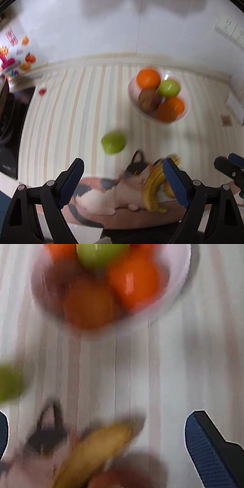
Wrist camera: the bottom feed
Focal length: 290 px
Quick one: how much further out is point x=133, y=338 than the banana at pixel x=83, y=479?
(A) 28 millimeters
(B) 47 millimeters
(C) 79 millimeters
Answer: B
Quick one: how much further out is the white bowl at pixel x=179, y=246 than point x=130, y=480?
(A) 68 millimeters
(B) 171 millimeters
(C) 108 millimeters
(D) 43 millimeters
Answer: A
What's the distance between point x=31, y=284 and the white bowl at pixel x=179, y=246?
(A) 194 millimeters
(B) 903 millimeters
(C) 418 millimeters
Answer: A
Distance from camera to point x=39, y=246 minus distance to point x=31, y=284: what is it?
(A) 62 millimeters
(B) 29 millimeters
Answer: A
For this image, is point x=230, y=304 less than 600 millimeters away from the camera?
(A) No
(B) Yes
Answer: B
